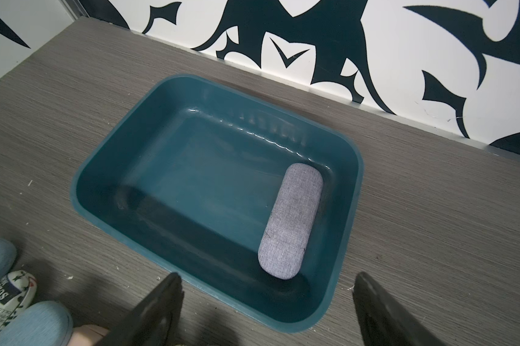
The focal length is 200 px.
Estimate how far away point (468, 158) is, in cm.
38.2
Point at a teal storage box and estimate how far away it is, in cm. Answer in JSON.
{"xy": [176, 185], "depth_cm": 33.2}
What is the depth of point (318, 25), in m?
0.363
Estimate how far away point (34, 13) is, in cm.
47.9
